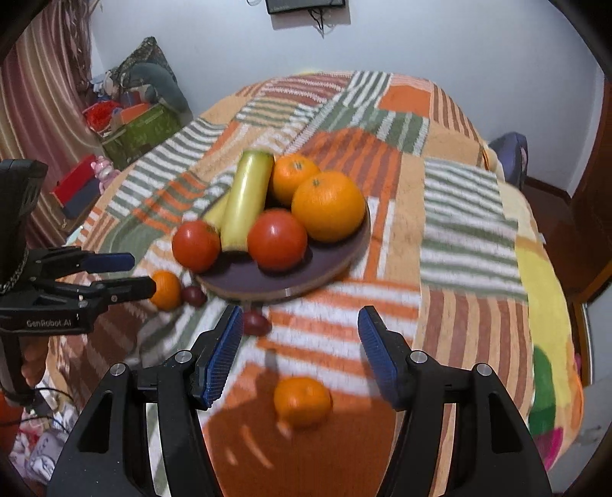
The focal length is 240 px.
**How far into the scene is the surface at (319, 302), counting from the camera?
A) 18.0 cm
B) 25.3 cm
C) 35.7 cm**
A

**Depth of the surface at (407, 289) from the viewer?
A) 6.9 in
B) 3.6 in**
A

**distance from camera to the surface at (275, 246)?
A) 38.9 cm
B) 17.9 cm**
B

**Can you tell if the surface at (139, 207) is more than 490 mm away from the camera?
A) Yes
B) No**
B

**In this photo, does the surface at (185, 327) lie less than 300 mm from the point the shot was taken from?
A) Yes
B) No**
A

